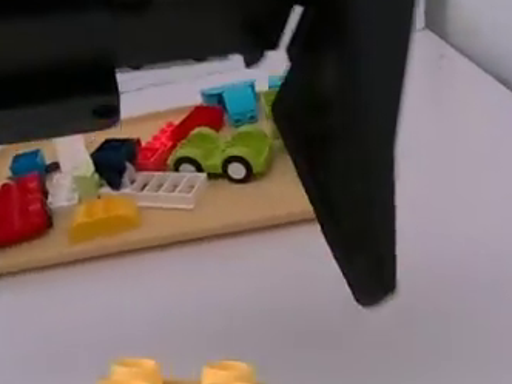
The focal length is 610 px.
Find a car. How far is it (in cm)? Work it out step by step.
Location: (239, 158)
Opposite edges: (171, 154), (272, 154)
Apparent size = 272 - 171 = 101 px
Actual size ≈ 9.5 cm
Distance = focal length · actual size / apparent size = 610 · 9.5 / 101 = 57.4 cm
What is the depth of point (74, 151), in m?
0.68
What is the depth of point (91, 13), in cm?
15.4
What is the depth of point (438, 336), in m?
0.37
